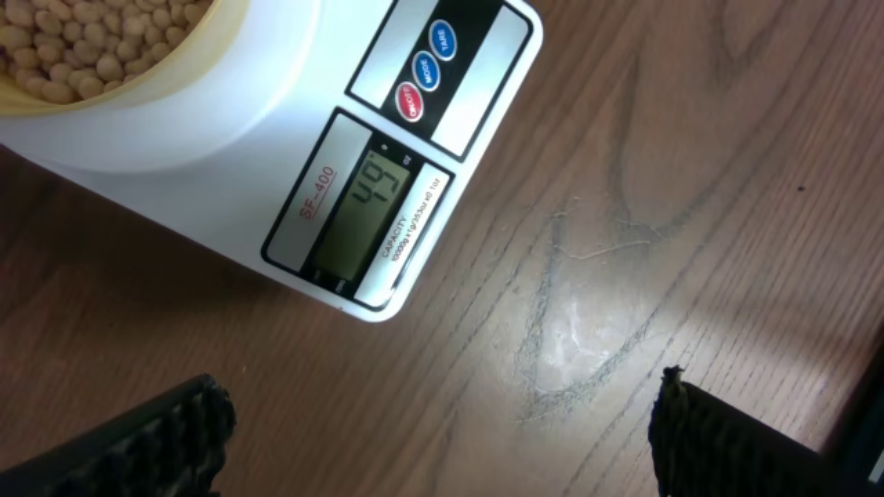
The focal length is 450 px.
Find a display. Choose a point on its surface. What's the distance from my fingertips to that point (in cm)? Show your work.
Where the fingertips would meet: at (440, 408), depth ≈ 9.5 cm
Display: at (376, 191), depth ≈ 18.5 cm
Forward = object depth − fingertip depth = 18.5 − 9.5 = 9.0 cm
Right of the fingertips ≈ -2.7 cm
Down from the fingertips ≈ -5.8 cm
Total distance = √(forward² + right² + down²) = √(9.0² + (-2.7)² + (-5.8)²) = 11.0 cm
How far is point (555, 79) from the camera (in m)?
0.21
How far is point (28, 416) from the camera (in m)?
0.19
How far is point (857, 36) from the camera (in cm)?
22.8
